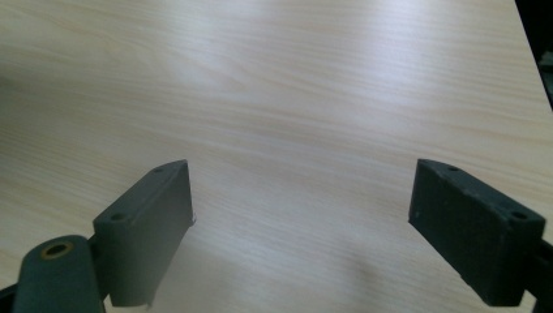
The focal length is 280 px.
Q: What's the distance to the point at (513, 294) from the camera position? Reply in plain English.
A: Approximately 6.8 centimetres.
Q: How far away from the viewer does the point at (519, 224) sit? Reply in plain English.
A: Close to 6.4 centimetres.
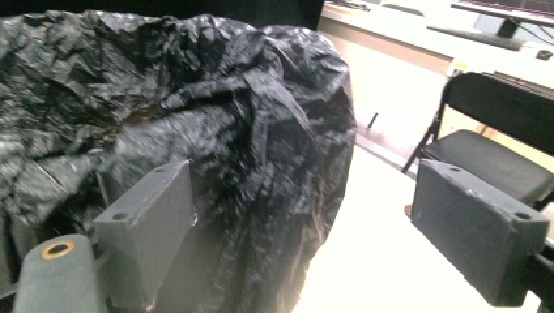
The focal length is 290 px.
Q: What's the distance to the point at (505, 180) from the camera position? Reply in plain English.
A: Approximately 103.0 centimetres.
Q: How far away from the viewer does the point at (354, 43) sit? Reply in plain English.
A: Close to 171.8 centimetres.
